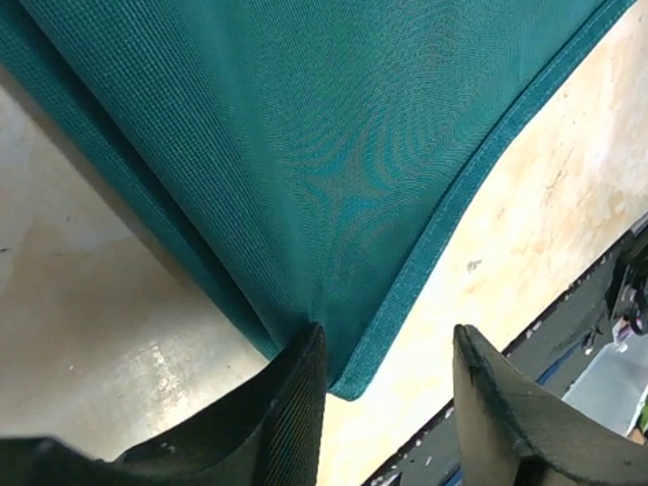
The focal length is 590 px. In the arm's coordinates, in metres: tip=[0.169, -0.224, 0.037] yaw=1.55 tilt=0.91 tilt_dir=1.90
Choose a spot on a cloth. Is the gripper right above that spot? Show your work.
Cloth: pixel (293, 84)
Going straight down, the gripper lands at: (327, 304)
Error right in the image ≈ -0.004 m
Error up in the image ≈ 0.061 m
Image right, in the arm's axes = (cos(yaw), sin(yaw)) = (cos(1.55), sin(1.55)) = (0.021, 1.000)
Image up, in the arm's axes = (-sin(yaw), cos(yaw)) = (-1.000, 0.021)
Move = error right * image right + error up * image up = -0.004 * (0.021, 1.000) + 0.061 * (-1.000, 0.021) = (-0.061, -0.003) m
Target = tip + move = (0.169, -0.224) + (-0.061, -0.003) = (0.108, -0.227) m
Length of the move = sqrt((-0.061)^2 + (-0.003)^2) = 0.061 m
Lined up (within 0.02 m)? 0.061 >= 0.02, so no
